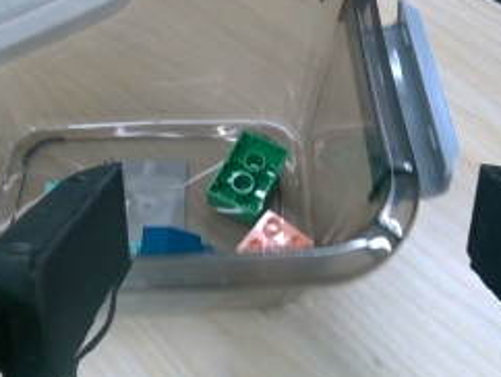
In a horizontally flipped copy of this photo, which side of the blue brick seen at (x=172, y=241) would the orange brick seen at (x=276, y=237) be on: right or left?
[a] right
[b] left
[b]
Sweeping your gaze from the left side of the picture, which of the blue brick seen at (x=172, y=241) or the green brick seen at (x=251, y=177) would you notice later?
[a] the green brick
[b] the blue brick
[a]
